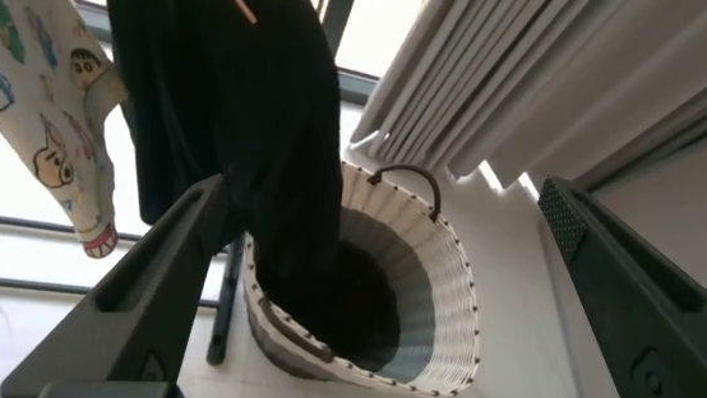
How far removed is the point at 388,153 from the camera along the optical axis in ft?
4.652

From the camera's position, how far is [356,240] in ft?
4.089

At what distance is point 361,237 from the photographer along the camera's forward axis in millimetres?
1242

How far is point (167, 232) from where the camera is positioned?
15.9cm
